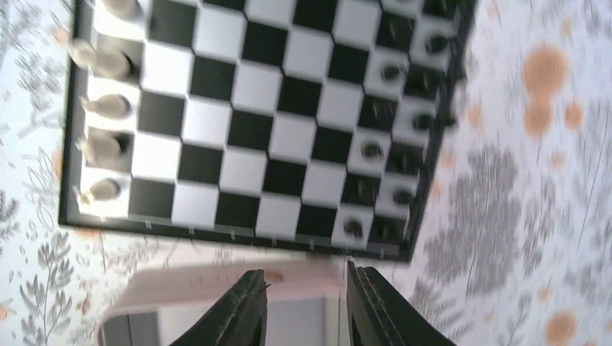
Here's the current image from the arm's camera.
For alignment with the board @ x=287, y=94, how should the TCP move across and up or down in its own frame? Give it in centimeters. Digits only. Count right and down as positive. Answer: -2.1, -2.7
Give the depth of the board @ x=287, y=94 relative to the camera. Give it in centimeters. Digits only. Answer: 23.2
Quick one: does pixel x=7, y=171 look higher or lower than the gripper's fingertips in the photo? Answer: higher
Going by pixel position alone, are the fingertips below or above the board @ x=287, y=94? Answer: below
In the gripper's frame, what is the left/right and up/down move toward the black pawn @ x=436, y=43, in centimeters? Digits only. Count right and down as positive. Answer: 9.5, -6.2
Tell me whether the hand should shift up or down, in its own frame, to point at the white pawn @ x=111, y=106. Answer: up
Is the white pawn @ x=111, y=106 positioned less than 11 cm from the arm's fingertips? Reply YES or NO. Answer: NO
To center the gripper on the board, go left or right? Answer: left
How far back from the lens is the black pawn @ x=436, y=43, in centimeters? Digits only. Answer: 24.4
